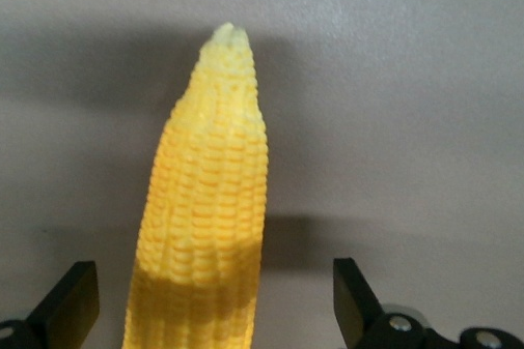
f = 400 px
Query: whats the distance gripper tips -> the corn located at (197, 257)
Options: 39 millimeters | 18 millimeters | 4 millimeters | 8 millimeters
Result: 39 millimeters
